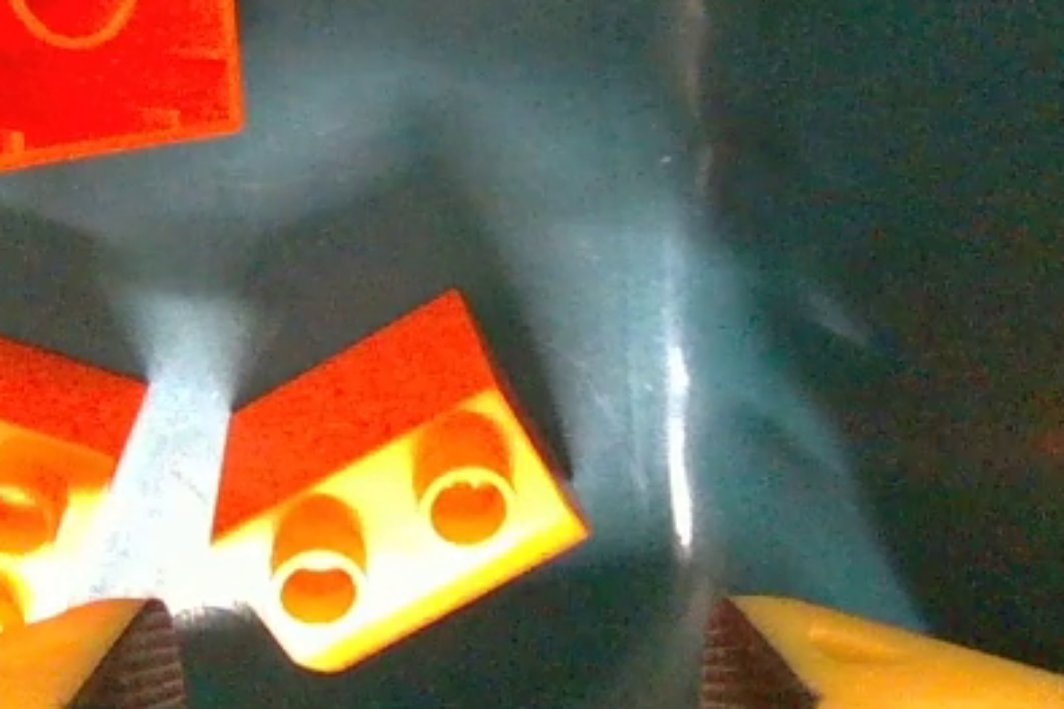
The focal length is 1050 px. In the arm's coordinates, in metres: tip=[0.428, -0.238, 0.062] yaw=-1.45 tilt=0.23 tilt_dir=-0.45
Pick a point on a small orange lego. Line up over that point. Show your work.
Small orange lego: at (391, 491)
Going straight down, the gripper lands at: (429, 591)
Offset right in the image ~ -0.004 m
Offset up in the image ~ 0.011 m
Image right, in the arm's axes = (cos(yaw), sin(yaw)) = (cos(-1.45), sin(-1.45)) = (0.121, -0.993)
Image up, in the arm's axes = (-sin(yaw), cos(yaw)) = (0.993, 0.121)
Move = offset right * image right + offset up * image up = -0.004 * (0.121, -0.993) + 0.011 * (0.993, 0.121) = (0.010, 0.005) m
Goal = tip + move = (0.428, -0.238) + (0.010, 0.005) = (0.438, -0.233) m
Length of the move = sqrt(0.010**2 + 0.005**2) = 0.011 m
Already lined up (within 0.02 m)? 0.011 < 0.02, so yes
